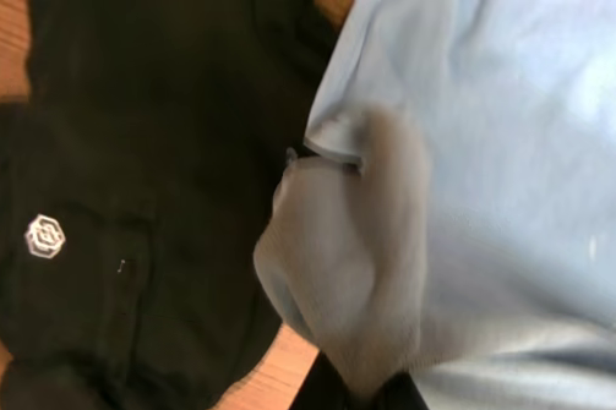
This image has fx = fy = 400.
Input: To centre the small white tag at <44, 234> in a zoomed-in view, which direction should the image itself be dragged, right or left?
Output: right
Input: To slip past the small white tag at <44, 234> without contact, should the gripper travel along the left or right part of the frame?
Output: right
